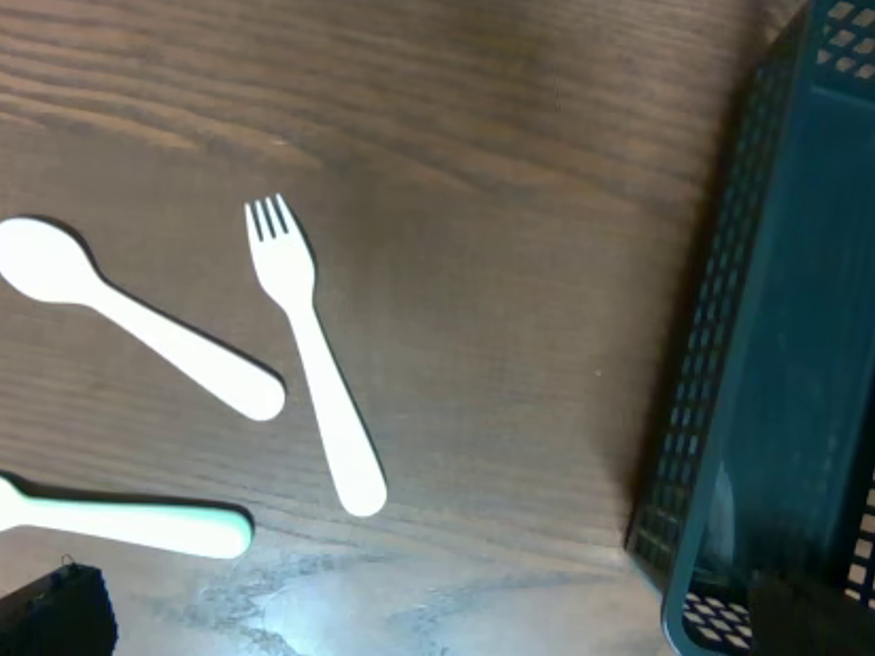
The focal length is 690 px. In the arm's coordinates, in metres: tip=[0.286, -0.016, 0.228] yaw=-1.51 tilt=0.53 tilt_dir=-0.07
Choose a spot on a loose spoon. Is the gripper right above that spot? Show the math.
Loose spoon: pixel (175, 344)
Where the gripper would land: (380, 463)
Error right in the image ≈ -0.099 m
Error up in the image ≈ 0.055 m
Image right, in the arm's axes = (cos(yaw), sin(yaw)) = (cos(-1.51), sin(-1.51)) = (0.061, -0.998)
Image up, in the arm's axes = (-sin(yaw), cos(yaw)) = (0.998, 0.061)
Move = error right * image right + error up * image up = -0.099 * (0.061, -0.998) + 0.055 * (0.998, 0.061) = (0.049, 0.102) m
New position = tip + move = (0.286, -0.016) + (0.049, 0.102) = (0.335, 0.086) m
Distance to move = sqrt(0.049^2 + 0.102^2) = 0.113 m
Lined up (within 0.02 m)? 0.113 >= 0.02, so no
